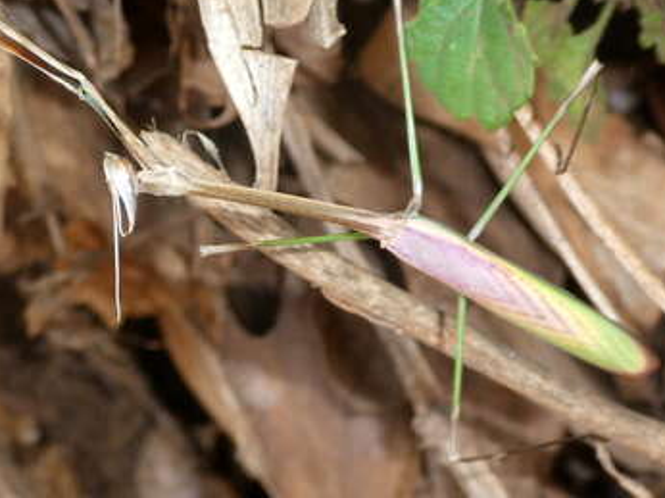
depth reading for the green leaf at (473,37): 6.4 in
